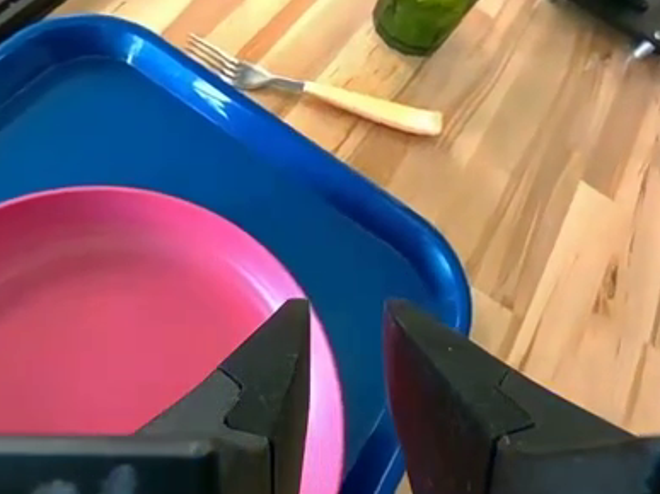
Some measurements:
Question: Along the viewing direction, how far away is point <125, 118> (centimetres)?
Answer: 37

Question: whats closer to the camera point <72, 416> or point <94, 87>
Answer: point <72, 416>

Question: How far off is point <137, 375> from whoever took this picture (centimetres)?
Answer: 30

Question: Which one is closer to the lens, point <145, 373> or point <498, 103>, in this image?
Answer: point <145, 373>

Question: Check whether the distance from the camera to point <81, 259> is below 64 cm. Write 1 for yes and 0 for no.
Answer: 1

Question: I'm wondering how far point <81, 259> is from point <72, 416>. Use centimetres.
Answer: 9

